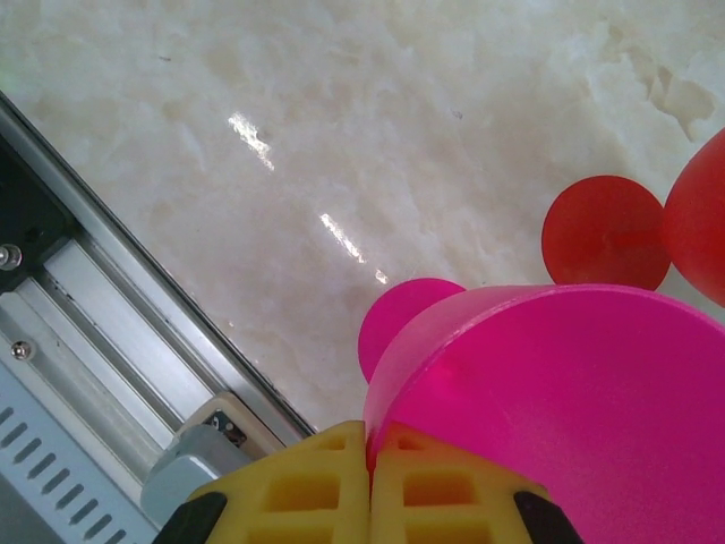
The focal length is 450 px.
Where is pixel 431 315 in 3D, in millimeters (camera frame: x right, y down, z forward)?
(17, 9, 109)

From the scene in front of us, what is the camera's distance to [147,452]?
0.235 metres

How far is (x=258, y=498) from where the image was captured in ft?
0.208

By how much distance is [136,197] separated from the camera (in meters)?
0.238

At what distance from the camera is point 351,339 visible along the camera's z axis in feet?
0.792

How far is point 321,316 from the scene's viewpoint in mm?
241

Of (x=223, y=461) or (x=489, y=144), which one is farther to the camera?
(x=489, y=144)

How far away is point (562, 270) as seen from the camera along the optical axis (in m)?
0.245

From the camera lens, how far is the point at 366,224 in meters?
0.243

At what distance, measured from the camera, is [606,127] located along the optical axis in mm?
248

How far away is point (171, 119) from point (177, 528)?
23.2cm

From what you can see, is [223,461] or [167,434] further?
[167,434]

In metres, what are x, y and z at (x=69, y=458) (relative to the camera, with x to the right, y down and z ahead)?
(-0.156, 0.097, 0.235)

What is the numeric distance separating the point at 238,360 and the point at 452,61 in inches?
7.93

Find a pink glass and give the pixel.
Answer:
(566,421)

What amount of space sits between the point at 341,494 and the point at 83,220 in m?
0.237

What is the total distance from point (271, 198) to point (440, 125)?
101 mm

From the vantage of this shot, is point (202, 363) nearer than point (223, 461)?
No
